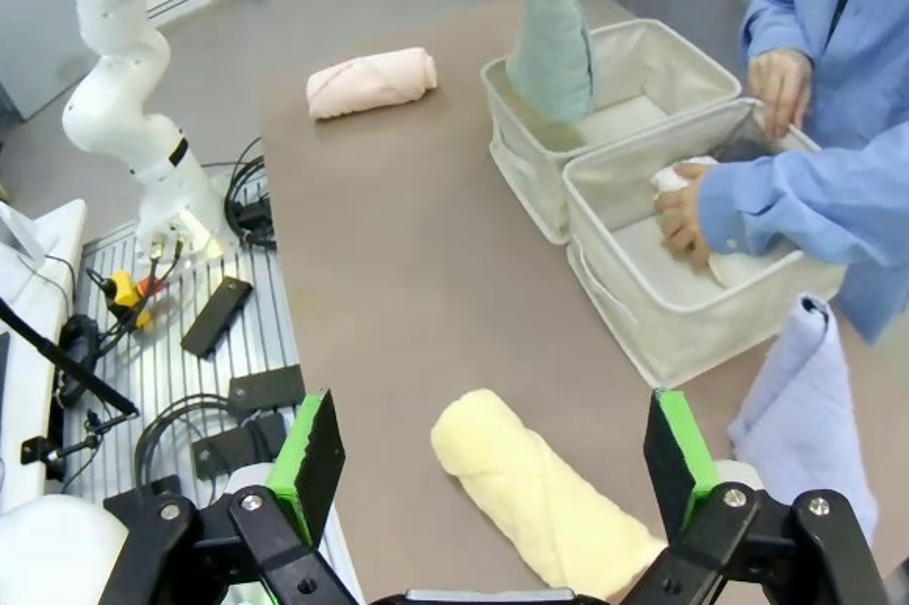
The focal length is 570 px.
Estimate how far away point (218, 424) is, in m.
0.74
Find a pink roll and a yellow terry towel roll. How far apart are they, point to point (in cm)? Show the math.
Pink roll: at (357, 85), depth ≈ 88.9 cm
Yellow terry towel roll: at (576, 538), depth ≈ 40.4 cm
Gap across the image ≈ 56.9 cm
Depth gap = 88.9 - 40.4 = 48.5 cm
Straight-line distance = √(gap across the image² + depth gap²) = √(56.9² + 48.5²) = 74.8 cm
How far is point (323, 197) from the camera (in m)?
0.81
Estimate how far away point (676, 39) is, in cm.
72.5
